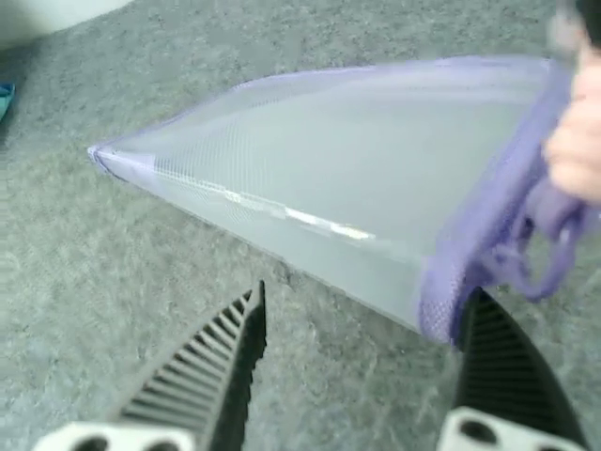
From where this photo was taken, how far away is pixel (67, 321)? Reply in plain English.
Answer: Pixel (67, 321) lies at roughly 24.4 cm from the camera.
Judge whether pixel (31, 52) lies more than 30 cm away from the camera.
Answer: Yes.
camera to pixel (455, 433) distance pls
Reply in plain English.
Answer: The range from the camera to pixel (455, 433) is 7.0 cm.
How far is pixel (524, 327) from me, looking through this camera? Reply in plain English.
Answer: From the lens, pixel (524, 327) is about 18.9 cm away.
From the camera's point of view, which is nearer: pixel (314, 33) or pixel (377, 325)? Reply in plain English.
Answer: Of pixel (314, 33) and pixel (377, 325), nearest the camera position is pixel (377, 325).
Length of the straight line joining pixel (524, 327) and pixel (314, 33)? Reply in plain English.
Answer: Pixel (524, 327) and pixel (314, 33) sit about 24.8 cm from each other.
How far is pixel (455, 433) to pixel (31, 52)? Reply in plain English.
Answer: Pixel (31, 52) lies at a distance from pixel (455, 433) of about 47.6 cm.
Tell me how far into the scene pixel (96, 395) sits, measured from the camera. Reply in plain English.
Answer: The range from the camera to pixel (96, 395) is 21.8 cm.
